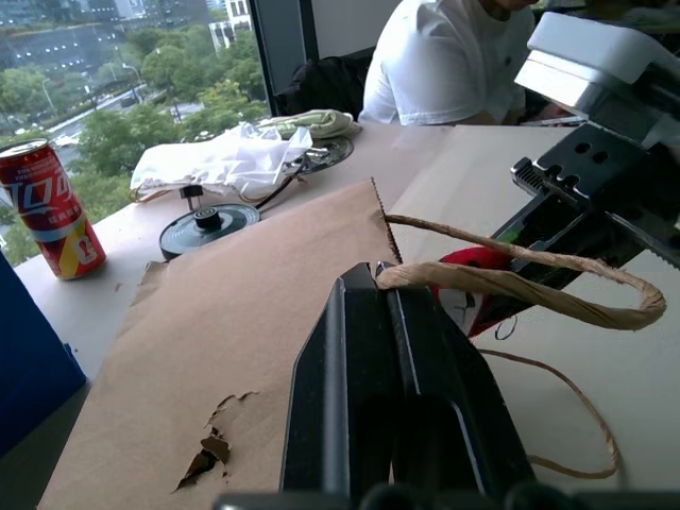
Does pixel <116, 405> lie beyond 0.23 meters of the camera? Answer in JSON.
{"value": false}

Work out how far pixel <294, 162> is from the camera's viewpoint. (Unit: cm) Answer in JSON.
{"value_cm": 59.1}

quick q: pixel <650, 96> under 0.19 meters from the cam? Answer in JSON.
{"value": true}

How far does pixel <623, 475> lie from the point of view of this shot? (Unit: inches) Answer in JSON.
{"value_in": 8.2}

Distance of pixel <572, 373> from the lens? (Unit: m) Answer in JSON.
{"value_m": 0.260}

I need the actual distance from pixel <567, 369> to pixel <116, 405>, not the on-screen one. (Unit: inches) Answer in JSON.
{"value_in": 9.9}

